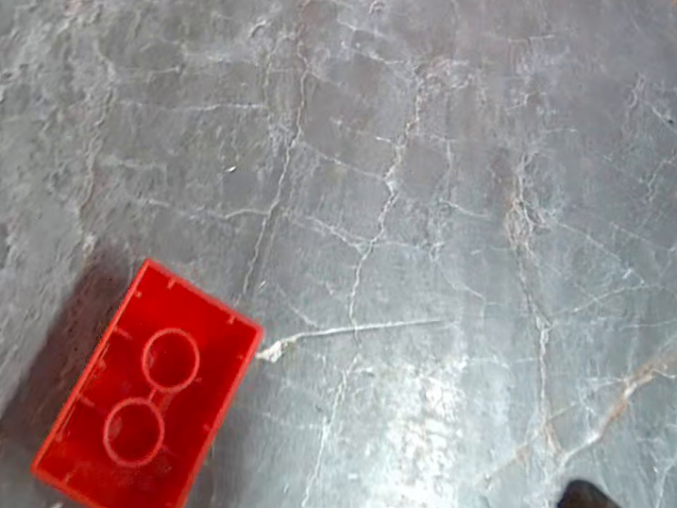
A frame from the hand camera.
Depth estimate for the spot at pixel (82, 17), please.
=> 171 mm
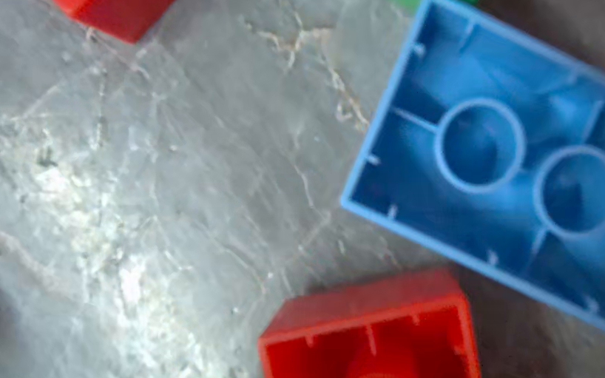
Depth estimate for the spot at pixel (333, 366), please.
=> 88 mm
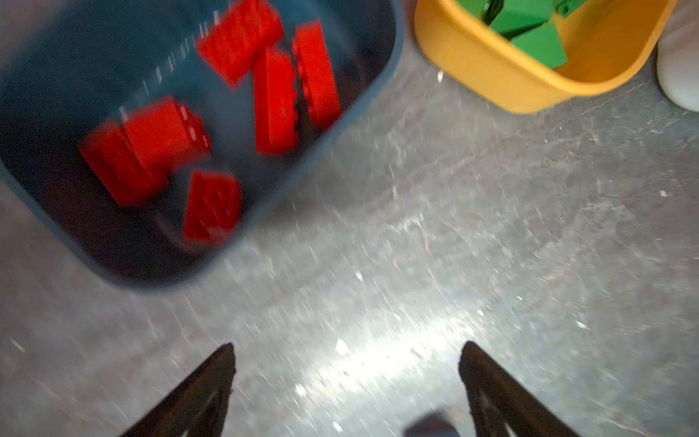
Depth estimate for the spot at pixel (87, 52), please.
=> 163 mm
